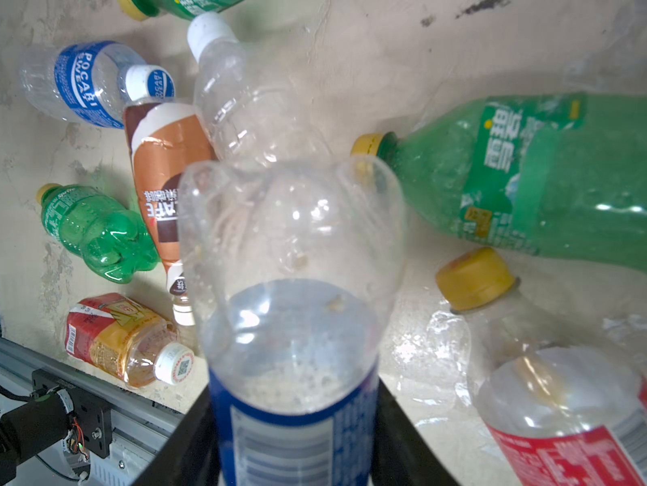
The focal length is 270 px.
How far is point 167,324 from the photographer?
24.8cm

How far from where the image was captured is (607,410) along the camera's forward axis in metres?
0.108

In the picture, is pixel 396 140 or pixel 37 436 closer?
pixel 396 140

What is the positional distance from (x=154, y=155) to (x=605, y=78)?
0.805 feet

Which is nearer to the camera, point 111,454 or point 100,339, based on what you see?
point 100,339

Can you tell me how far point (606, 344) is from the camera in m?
0.152

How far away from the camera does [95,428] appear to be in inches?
12.77

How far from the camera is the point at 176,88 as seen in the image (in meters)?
0.234

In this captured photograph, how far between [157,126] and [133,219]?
0.104 metres

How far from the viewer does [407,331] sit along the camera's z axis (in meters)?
0.184

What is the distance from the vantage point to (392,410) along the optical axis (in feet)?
0.257

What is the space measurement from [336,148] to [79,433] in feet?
1.556

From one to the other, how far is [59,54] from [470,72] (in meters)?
0.301

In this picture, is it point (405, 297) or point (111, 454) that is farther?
point (111, 454)

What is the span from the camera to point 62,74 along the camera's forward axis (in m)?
0.192

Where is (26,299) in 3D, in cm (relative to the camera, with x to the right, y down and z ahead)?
(-47.4, 8.4, 38.7)

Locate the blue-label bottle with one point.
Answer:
[290,269]

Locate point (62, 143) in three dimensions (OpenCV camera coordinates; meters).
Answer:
(-0.330, -0.118, 0.310)
